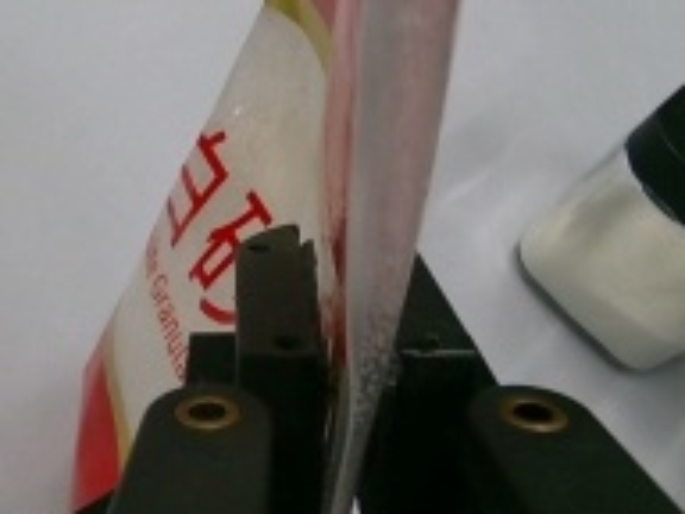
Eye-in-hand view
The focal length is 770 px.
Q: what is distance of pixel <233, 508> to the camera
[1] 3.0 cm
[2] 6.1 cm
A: 2
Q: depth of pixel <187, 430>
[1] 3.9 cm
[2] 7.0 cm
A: 2
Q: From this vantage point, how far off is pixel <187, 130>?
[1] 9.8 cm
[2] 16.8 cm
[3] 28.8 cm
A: 3
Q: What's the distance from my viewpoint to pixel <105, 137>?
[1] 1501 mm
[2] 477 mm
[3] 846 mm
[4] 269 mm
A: 4
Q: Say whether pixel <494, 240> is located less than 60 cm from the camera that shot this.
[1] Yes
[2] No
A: 1
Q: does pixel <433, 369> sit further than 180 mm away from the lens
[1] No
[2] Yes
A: 1
